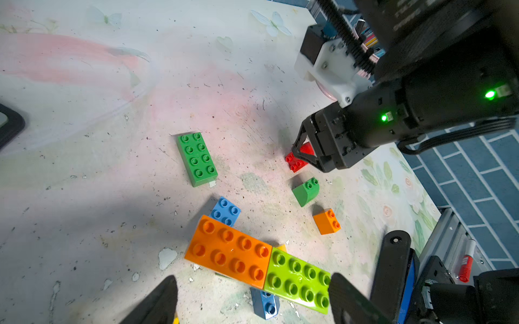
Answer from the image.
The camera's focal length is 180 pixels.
how far from the tall dark green lego brick @ [305, 192] are the gripper tips right now
No need to be exact.
Answer:
I'd put it at 20 centimeters.
